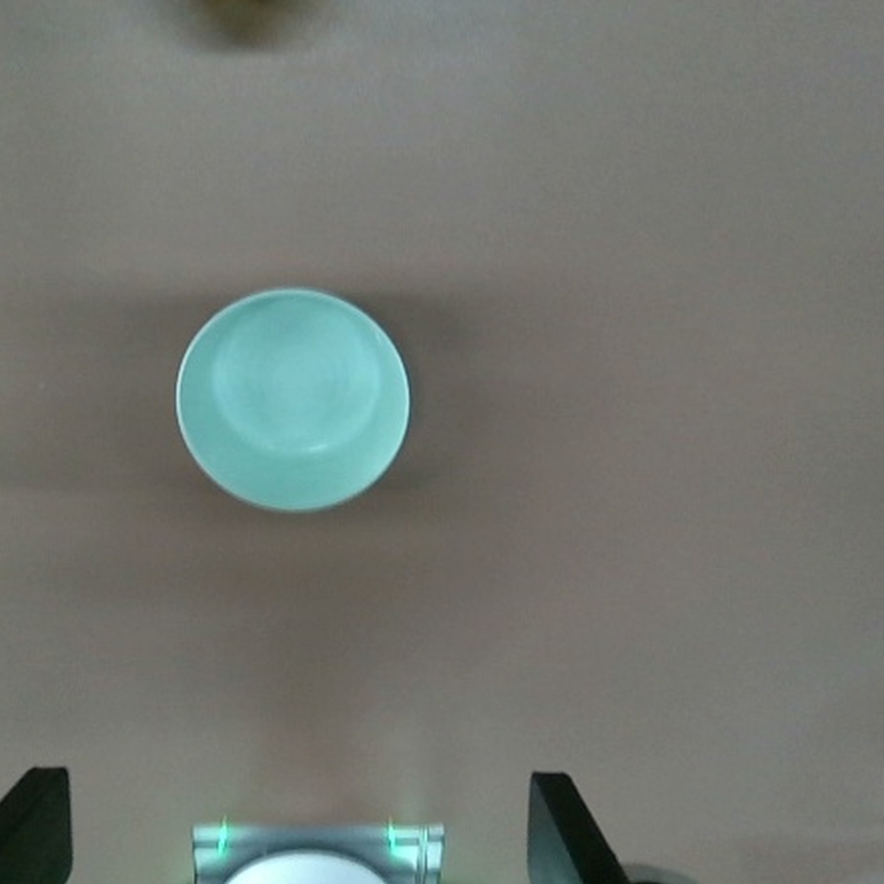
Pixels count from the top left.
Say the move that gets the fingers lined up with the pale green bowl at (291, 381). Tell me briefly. Shift it 0.025 metres left and 0.098 metres up.
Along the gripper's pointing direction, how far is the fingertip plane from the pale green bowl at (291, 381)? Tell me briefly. 0.281 metres or so.
